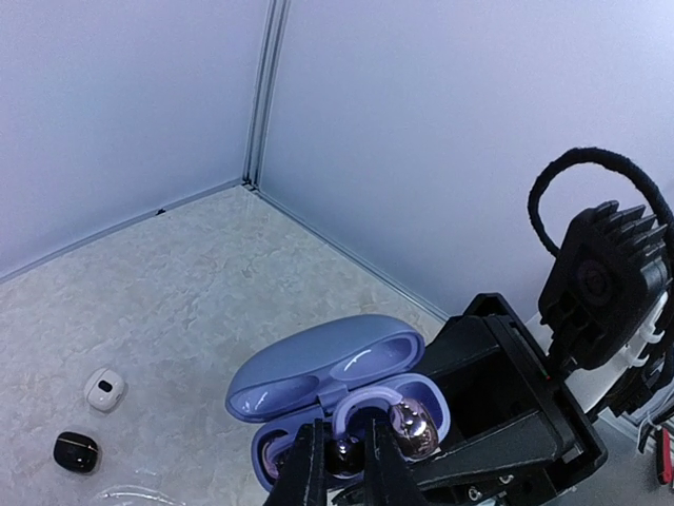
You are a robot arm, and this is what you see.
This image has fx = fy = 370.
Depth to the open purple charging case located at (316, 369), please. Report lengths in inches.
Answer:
About 3.9 inches
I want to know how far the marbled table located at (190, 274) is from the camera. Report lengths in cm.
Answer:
About 57.7 centimetres
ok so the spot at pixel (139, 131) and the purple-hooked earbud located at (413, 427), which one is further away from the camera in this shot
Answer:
The spot at pixel (139, 131)
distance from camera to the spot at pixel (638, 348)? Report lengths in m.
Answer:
About 0.101 metres
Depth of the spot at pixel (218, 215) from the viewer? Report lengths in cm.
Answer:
About 71.5 centimetres
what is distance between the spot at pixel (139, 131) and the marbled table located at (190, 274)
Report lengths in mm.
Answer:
About 280 millimetres
